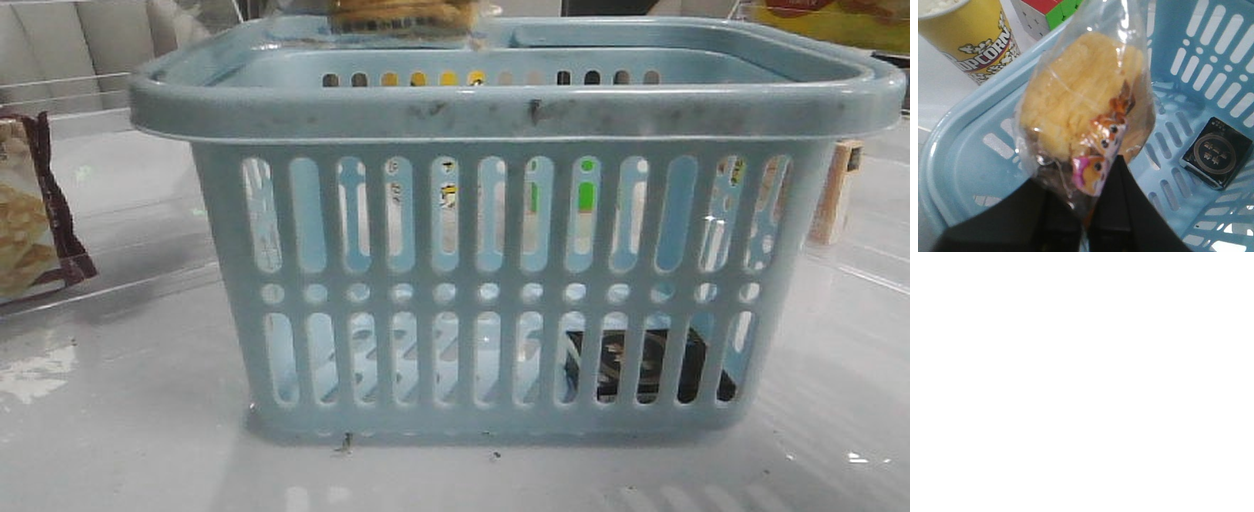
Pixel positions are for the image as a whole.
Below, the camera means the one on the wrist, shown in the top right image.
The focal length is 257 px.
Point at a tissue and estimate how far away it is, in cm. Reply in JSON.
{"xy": [1217, 152], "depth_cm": 30.9}
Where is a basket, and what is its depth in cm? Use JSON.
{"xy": [949, 158], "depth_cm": 19.0}
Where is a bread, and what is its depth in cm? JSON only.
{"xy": [1081, 110], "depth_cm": 9.2}
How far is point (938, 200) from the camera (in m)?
0.17
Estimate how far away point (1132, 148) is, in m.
0.15
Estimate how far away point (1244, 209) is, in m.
0.22
